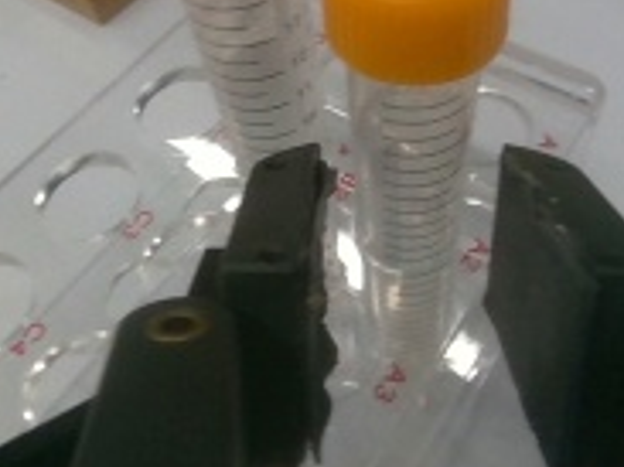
Pixel column 158, row 267 appears at a camera distance of 121 mm.
Comparing how far pixel column 479, row 448 and pixel column 25, row 141 are from the camera, the farther is pixel column 25, row 141.
The z-distance from the camera to pixel column 543, row 219 is 84 mm.
